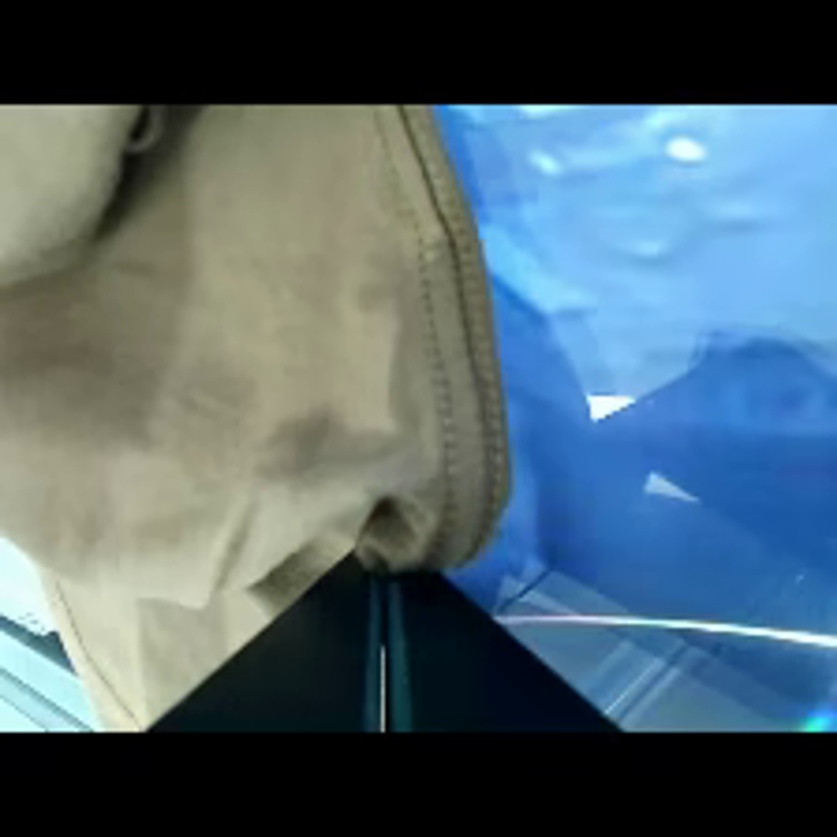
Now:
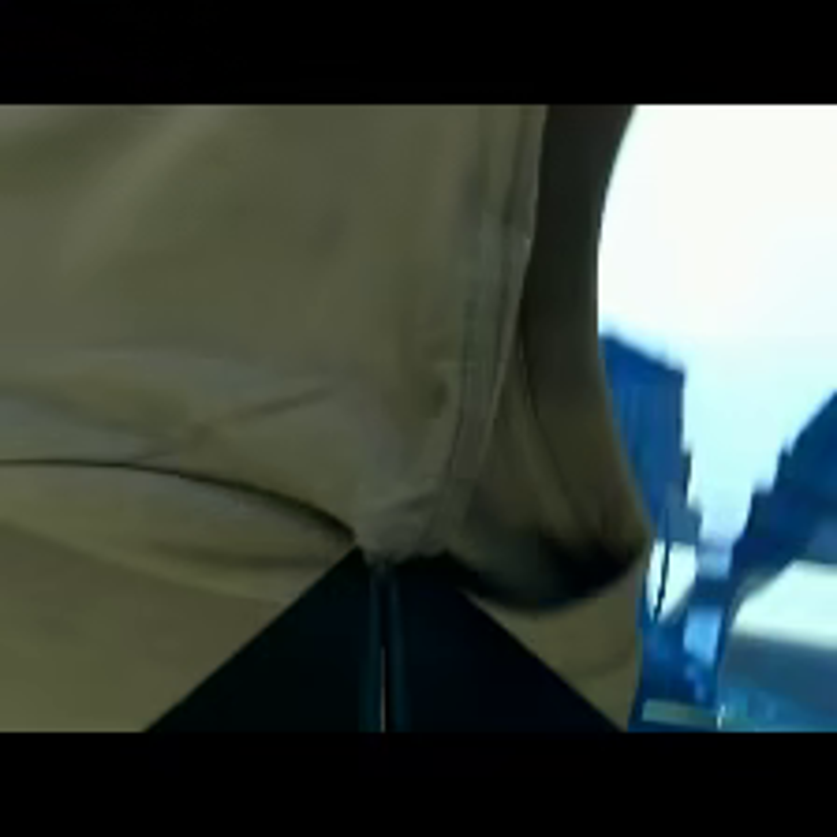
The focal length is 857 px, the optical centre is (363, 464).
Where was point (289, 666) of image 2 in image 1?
on the gripper
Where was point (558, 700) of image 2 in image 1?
on the gripper
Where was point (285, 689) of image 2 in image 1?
on the gripper
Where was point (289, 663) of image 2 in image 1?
on the gripper
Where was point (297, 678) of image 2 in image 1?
on the gripper
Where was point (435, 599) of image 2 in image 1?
on the gripper
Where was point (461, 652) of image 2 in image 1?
on the gripper
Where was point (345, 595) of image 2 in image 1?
on the gripper
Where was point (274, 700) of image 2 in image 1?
on the gripper
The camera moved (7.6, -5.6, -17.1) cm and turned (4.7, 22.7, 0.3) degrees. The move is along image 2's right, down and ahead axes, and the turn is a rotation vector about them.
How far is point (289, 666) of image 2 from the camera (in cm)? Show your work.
Match in image 1: it moves with the camera, so can't triangulate
Estimated depth ≈ 11.3 cm
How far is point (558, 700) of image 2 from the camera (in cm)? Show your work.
Match in image 1: it moves with the camera, so can't triangulate
Estimated depth ≈ 10.5 cm
